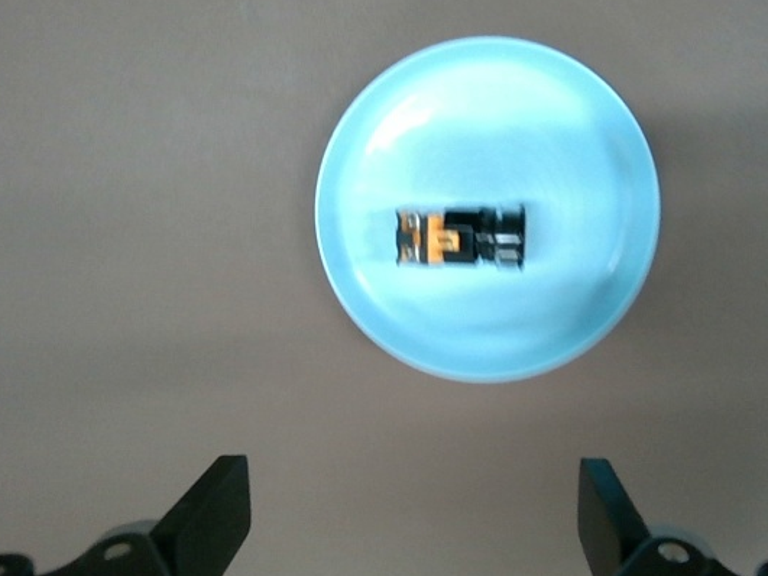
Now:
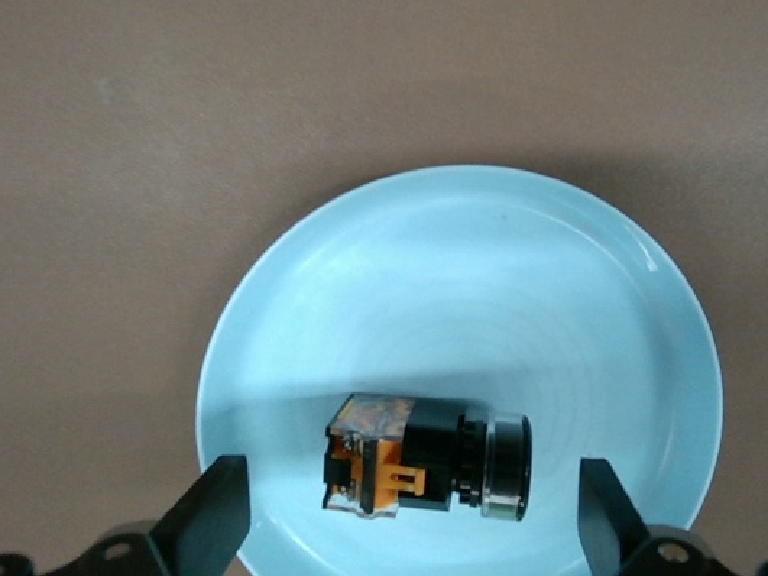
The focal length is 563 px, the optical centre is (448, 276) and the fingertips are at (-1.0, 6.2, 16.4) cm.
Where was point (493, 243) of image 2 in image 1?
[500, 95]
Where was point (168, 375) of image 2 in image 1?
[292, 197]
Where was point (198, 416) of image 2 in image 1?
[316, 218]
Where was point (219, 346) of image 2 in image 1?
[325, 174]
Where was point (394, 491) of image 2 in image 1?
[440, 250]
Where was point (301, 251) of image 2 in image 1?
[373, 106]
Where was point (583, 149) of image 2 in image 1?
[558, 25]
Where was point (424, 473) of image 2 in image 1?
[458, 236]
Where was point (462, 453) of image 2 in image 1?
[481, 225]
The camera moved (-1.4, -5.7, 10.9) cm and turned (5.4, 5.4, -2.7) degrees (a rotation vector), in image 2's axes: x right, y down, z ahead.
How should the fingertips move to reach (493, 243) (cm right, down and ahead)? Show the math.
Match in image 1: (500, 95)
Lens distortion: small
Without the rotation = (500, 95) rotated by (-5.4, -5.4, 2.7) degrees = (453, 154)
Disparity in y = 154 − 243 = -89 px
Pixels from centre = 154 − 276 = -122 px
Depth = (focal length × move down − pixels from centre × move ahead) ÷ disparity = (563 × (-5.7) − (-122) × 10.9) ÷ (-89) = (-3209.1 − (-1329.8)) ÷ (-89) = -1879.3 ÷ (-89) = 21.1 cm
Right of the camera = (x − centre x) × depth ÷ focal length = (493 − 448) × 21.1 ÷ 563 = 1.7 cm
Down from the camera = (y − centre y) × depth ÷ focal length = (243 − 276) × 21.1 ÷ 563 = -1.2 cm
Offset = (right, down, depth) − fingertips = (1.7, -1.2, 21.1) − (-1.0, 6.2, 16.4) = (2.7, -7.4, 4.7) cm
Is that point where the fingertips would close? no
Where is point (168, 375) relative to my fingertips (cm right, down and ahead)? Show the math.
Match in image 1: (292, 197)
Lens distortion: small
Without the rotation = (292, 197) rotated by (-5.4, -5.4, 2.7) degrees = (238, 240)
Disparity in y = 240 − 375 = -135 px
Pixels from centre = 240 − 276 = -36 px
Depth = (focal length × move down − pixels from centre × move ahead) ÷ disparity = (563 × (-5.7) − (-36) × 10.9) ÷ (-135) = (-3209.1 − (-392.4)) ÷ (-135) = -2816.7 ÷ (-135) = 20.9 cm
Right of the camera = (x − centre x) × depth ÷ focal length = (168 − 448) × 20.9 ÷ 563 = -10.4 cm
Down from the camera = (y − centre y) × depth ÷ focal length = (375 − 276) × 20.9 ÷ 563 = 3.7 cm
Offset = (right, down, depth) − fingertips = (-10.4, 3.7, 20.9) − (-1.0, 6.2, 16.4) = (-9.4, -2.5, 4.5) cm
Is that point where the fingertips would close? no
